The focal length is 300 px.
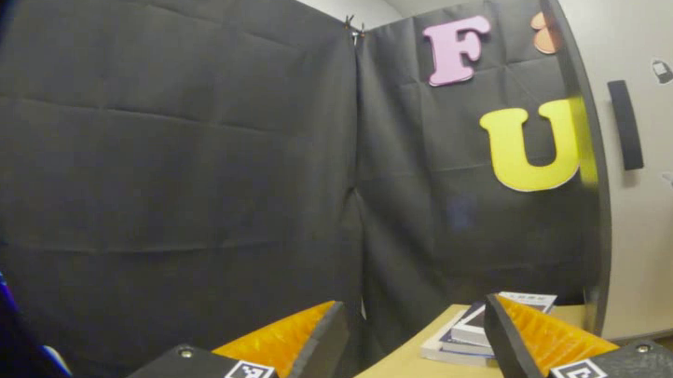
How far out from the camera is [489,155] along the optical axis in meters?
0.980

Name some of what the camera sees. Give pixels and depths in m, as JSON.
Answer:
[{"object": "dark vertical handle", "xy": [626, 124], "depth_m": 0.282}]

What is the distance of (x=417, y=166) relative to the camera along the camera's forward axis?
3.882 ft

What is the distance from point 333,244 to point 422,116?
2.329ft

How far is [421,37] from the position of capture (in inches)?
48.59

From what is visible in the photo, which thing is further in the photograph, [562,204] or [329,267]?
[329,267]

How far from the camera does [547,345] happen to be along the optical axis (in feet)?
0.265

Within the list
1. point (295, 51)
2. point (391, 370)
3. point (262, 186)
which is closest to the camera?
point (391, 370)

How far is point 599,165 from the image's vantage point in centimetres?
33.6

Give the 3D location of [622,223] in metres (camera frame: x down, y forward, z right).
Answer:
(0.081, 0.304, 0.437)

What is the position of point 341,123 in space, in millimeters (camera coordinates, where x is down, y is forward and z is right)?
(-338, 1333, 17)

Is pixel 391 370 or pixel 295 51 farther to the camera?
pixel 295 51

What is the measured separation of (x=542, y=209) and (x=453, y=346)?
0.610 m

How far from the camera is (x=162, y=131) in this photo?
2.756 feet

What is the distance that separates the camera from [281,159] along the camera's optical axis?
1.118 metres

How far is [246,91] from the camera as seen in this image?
3.483 feet

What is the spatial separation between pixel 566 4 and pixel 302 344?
695 mm

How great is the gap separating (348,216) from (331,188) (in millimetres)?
151
